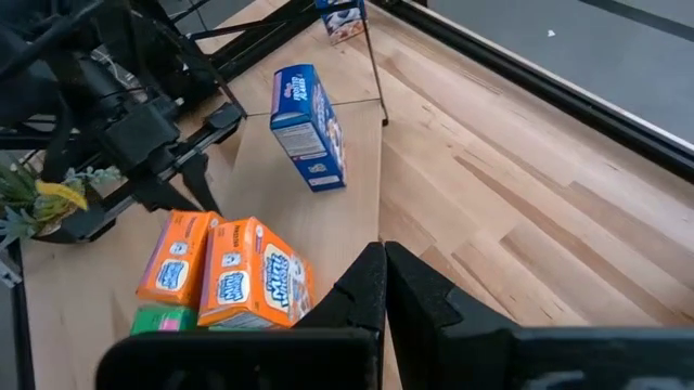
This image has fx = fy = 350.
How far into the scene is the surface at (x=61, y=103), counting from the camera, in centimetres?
Approx. 27.5 centimetres.
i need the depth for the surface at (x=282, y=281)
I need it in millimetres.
Approx. 289 millimetres.
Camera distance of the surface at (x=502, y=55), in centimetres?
Approx. 48.6 centimetres.
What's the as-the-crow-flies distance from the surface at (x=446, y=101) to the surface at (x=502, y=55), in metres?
Approx. 0.099 metres.
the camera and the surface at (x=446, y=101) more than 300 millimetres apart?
Yes.
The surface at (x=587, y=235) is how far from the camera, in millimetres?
Approx. 361 millimetres.
